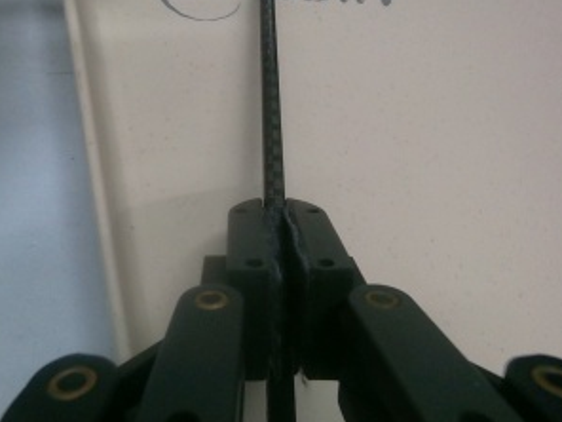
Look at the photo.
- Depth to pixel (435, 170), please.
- 15.0 centimetres
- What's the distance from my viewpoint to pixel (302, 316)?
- 7.9 centimetres
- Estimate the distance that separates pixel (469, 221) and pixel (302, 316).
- 9.3 centimetres
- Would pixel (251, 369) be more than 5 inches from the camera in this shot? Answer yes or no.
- No
